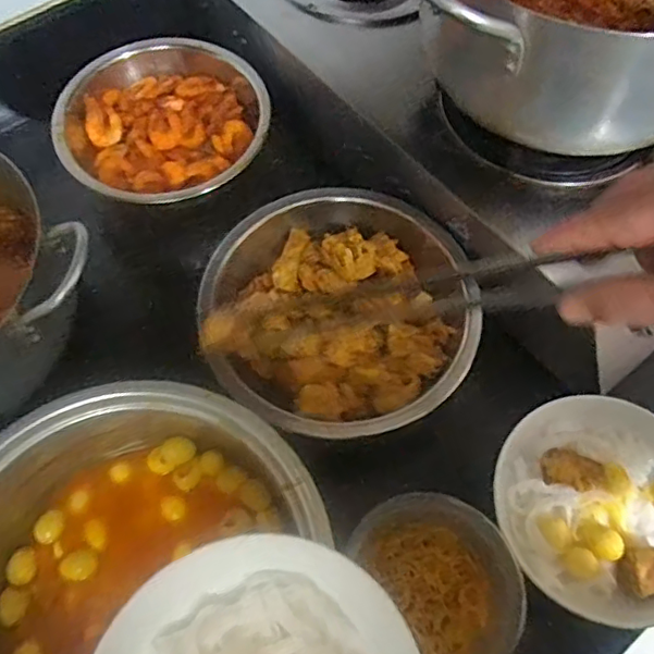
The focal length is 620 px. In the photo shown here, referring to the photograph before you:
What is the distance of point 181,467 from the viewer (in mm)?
515

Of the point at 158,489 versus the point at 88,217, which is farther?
the point at 88,217

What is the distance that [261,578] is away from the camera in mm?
370

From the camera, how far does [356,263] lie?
1.851ft

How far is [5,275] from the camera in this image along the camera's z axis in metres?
0.588

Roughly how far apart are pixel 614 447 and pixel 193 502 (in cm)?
35.7

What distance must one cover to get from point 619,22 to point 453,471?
431 mm

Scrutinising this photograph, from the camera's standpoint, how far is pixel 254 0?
25.82 inches

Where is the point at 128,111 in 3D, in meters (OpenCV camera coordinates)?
(-0.219, -0.239, 0.684)

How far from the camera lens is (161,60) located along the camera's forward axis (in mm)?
709

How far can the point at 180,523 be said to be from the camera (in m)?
0.507

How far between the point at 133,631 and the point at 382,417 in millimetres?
255

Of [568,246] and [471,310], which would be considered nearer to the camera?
[568,246]

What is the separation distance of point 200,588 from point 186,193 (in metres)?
0.394

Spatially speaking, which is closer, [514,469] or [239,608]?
[239,608]

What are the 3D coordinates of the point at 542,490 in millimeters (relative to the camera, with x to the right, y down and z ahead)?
(179, 136, 514)

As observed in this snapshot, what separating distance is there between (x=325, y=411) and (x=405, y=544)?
0.415 feet

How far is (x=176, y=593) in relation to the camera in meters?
0.362

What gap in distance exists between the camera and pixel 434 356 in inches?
21.00

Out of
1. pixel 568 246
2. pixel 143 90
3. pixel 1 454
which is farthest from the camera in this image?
pixel 143 90

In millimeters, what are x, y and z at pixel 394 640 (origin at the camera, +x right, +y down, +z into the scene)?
(36, 169, 333)

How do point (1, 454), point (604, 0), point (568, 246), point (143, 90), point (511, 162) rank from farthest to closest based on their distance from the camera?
point (143, 90)
point (511, 162)
point (604, 0)
point (1, 454)
point (568, 246)

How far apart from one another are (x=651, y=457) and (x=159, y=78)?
625 millimetres
